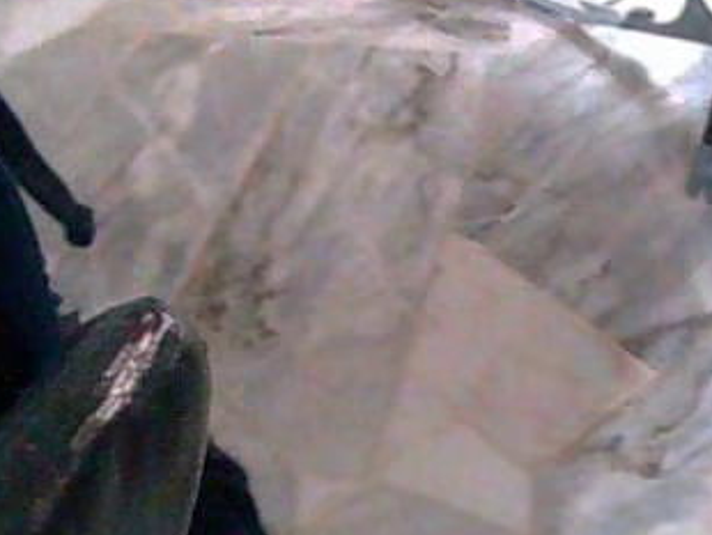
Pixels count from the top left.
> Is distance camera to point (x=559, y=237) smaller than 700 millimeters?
nope
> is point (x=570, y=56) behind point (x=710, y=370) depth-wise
yep
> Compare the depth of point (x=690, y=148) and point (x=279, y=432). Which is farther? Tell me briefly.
Between point (x=690, y=148) and point (x=279, y=432), the one lying at greater depth is point (x=690, y=148).
